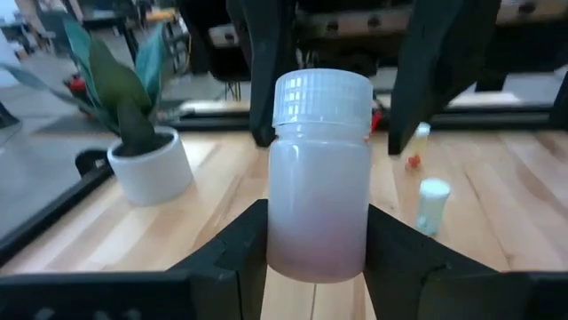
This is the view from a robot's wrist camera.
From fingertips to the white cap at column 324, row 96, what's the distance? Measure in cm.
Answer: About 4.8 cm.
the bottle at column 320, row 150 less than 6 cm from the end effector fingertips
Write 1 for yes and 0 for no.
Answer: 1
